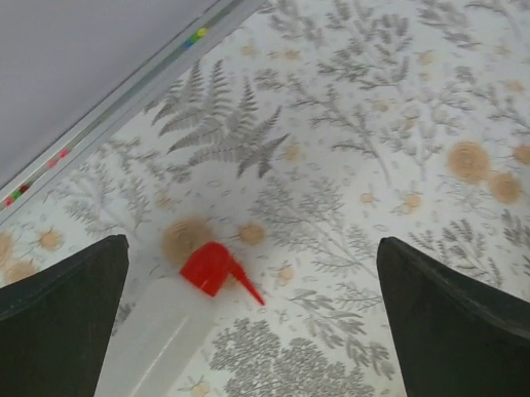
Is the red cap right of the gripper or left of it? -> left
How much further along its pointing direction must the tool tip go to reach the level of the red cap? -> 9.2 cm
